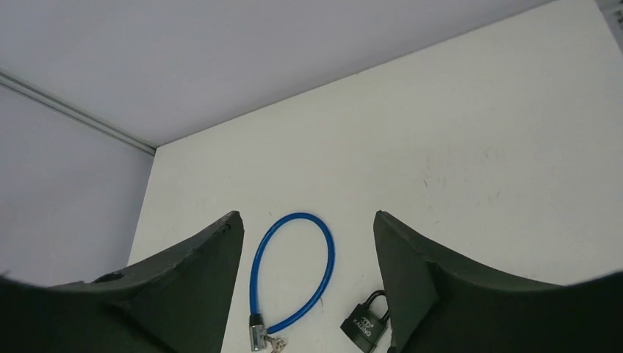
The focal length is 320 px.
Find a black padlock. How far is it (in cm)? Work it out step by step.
Location: (362, 326)
Endpoints: (356, 307), (383, 329)
Span in pixels = sqrt((383 - 356)**2 + (329 - 307)**2) = 35 px
True span ~ 4.9 cm
Distance = focal length * true span / span in pixels = 320 * 4.9 / 35 = 44.8 cm
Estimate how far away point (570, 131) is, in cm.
44.1
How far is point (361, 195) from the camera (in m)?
0.57
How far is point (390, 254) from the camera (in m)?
0.12
